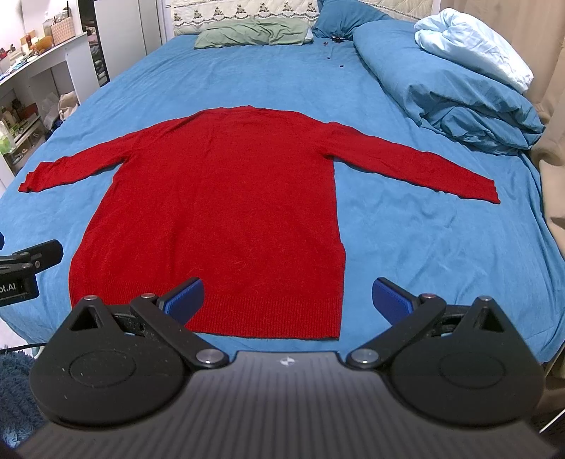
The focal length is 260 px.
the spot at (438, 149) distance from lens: 0.61 meters.
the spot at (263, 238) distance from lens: 0.41 meters.
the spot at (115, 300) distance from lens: 0.33 meters.
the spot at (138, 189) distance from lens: 0.48 meters.
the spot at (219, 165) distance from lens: 0.53 meters.
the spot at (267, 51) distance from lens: 1.14 meters.
